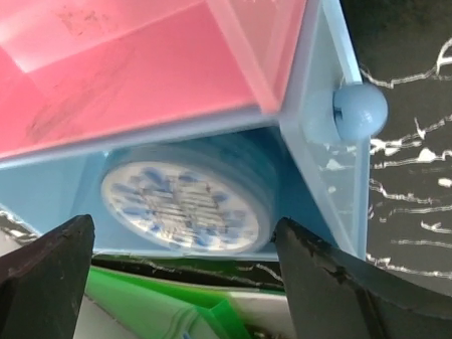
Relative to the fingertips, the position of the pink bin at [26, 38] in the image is higher.
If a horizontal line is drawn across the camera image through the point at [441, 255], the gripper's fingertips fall above it.
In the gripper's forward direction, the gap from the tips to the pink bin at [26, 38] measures 100 mm.
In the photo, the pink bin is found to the left of the gripper.
